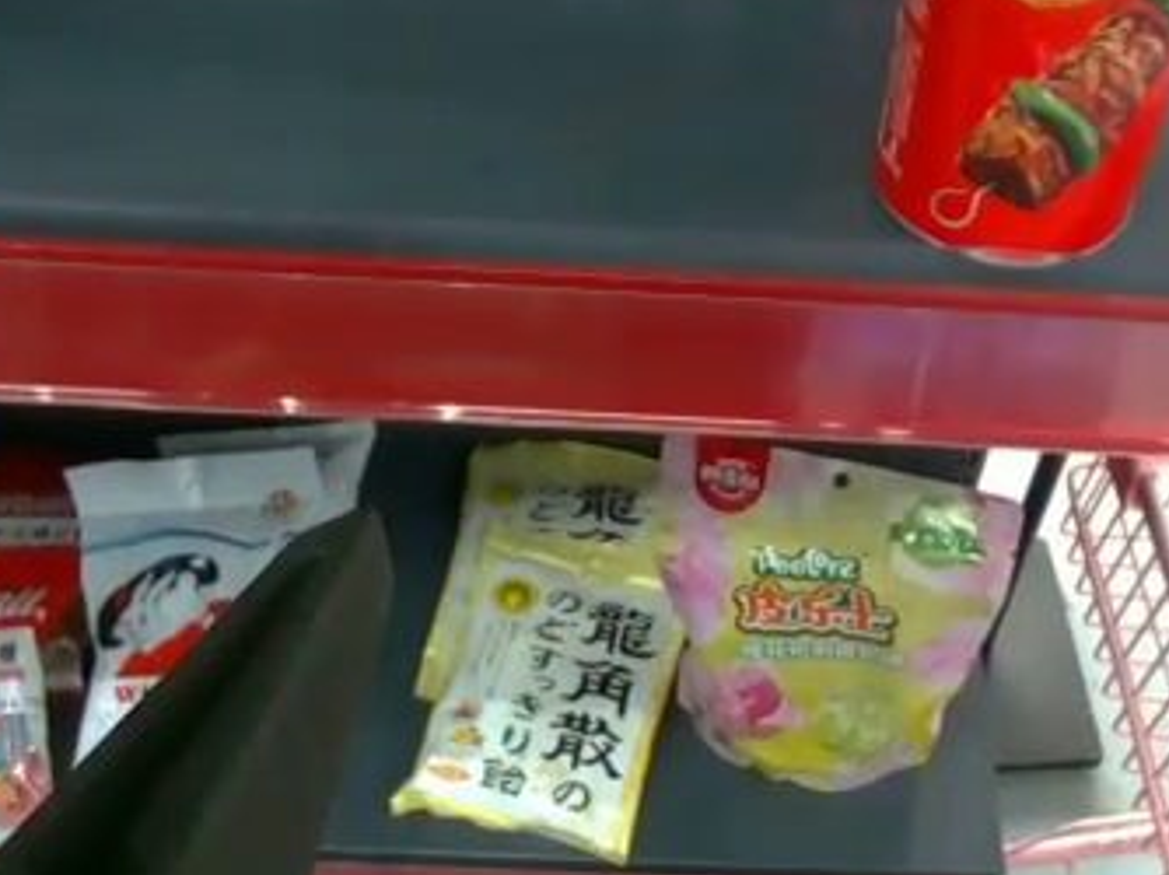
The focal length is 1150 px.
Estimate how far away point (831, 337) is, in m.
0.278
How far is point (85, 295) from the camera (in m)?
0.272
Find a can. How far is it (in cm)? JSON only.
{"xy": [1041, 50], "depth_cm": 23.0}
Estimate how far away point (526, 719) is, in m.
0.641
